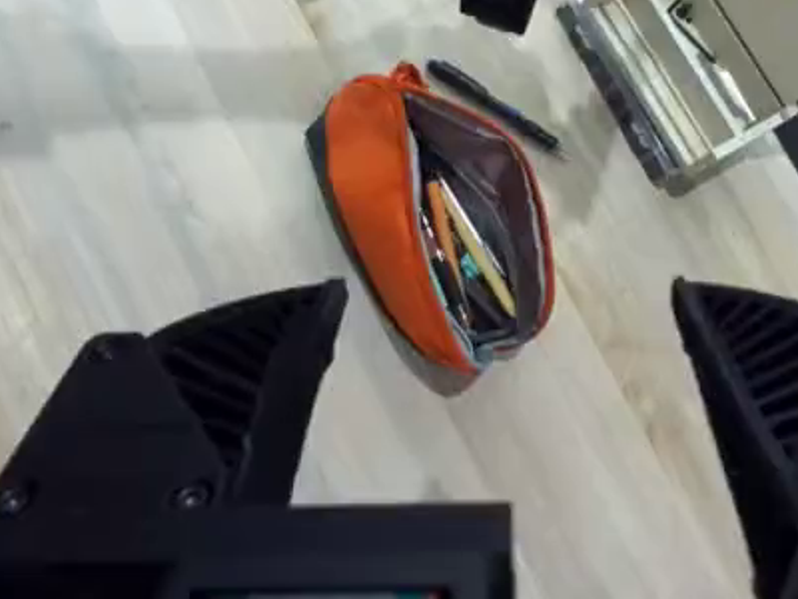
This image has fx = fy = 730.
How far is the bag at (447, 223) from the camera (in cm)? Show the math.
True span ≈ 21.3 cm
Edges: (369, 76), (514, 349)
Span in the image = √((514 − 369)² + (349 − 76)²) = 309 px
Depth = focal length × true span ÷ span in the image = 730 × 21.3 ÷ 309 = 50.3 cm
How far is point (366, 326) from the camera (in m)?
0.519
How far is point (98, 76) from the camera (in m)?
0.501
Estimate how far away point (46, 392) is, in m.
0.431
